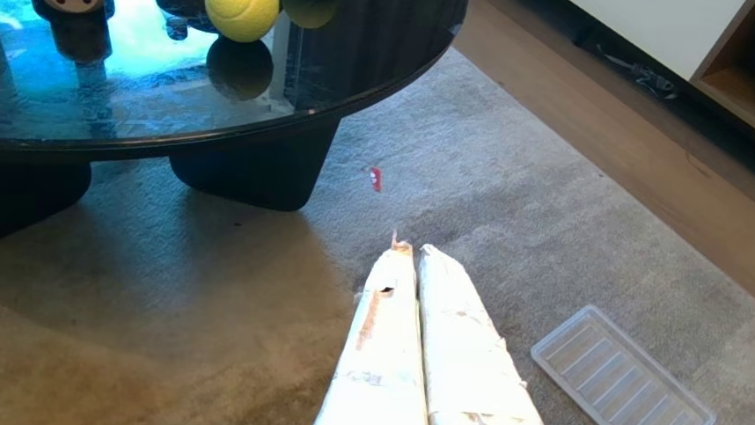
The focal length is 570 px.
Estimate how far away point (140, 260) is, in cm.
88.7
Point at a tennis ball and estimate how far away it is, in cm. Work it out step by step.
Position in the image: (242, 2)
Edge pixels: (205, 5), (279, 5)
Size in pixels = 279 - 205 = 74 px
Actual size: about 6.5 cm
Depth = focal length * actual size / size in pixels = 570 * 6.5 / 74 = 50.1 cm
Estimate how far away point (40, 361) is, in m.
0.757
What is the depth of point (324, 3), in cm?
62.3
